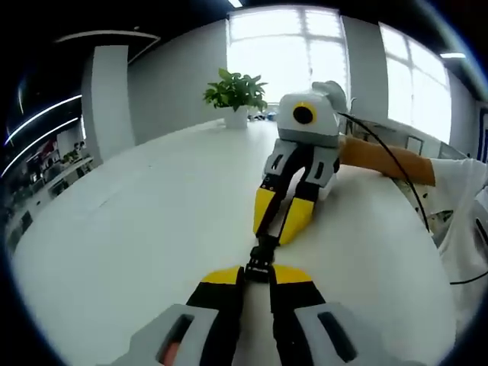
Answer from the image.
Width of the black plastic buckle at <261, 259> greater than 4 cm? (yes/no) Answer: No.
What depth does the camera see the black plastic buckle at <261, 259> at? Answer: 12.5 cm.
